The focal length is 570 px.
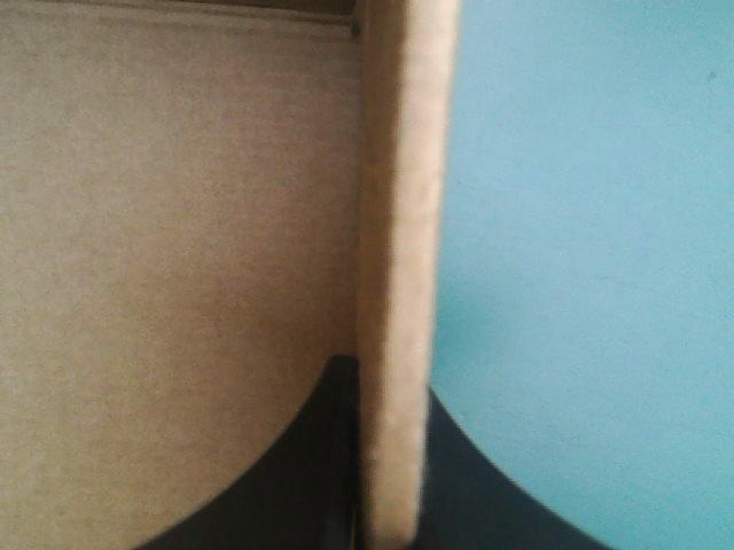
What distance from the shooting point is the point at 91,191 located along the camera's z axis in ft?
0.521

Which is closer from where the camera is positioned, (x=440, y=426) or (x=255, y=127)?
(x=440, y=426)

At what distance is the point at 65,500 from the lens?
16.6cm

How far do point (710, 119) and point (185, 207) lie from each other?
0.501 ft

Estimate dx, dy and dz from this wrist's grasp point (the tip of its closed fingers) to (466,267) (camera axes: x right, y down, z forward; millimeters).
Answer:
(28, -26, 45)

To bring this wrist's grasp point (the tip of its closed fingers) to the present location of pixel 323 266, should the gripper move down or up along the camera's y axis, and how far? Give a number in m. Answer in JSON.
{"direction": "up", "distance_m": 0.027}

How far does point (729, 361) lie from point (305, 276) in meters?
0.132

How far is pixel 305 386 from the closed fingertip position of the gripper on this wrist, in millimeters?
42

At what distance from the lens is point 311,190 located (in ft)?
0.511

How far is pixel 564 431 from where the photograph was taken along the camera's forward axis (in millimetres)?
174

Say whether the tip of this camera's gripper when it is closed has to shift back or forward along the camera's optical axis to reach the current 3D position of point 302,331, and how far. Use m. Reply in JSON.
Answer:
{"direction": "forward", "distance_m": 0.037}

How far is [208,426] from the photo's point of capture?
0.531 feet

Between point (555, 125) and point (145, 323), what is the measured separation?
13.0cm

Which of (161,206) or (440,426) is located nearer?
(440,426)

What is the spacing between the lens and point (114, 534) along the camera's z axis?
167mm

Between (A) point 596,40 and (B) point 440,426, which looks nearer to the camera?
(B) point 440,426

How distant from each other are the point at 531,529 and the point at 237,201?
11.7 cm

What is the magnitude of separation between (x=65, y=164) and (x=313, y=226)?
0.232 ft

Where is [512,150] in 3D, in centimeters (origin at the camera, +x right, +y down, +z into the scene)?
(4.2, -2.8, 16.5)

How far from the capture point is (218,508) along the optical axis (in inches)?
2.63

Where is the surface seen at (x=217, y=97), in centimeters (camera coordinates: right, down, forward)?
(-4.0, -4.1, 15.5)

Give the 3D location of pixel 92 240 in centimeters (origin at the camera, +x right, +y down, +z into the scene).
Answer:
(-7.7, -0.2, 16.0)

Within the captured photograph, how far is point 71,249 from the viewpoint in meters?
0.160

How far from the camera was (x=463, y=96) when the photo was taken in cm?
16.2
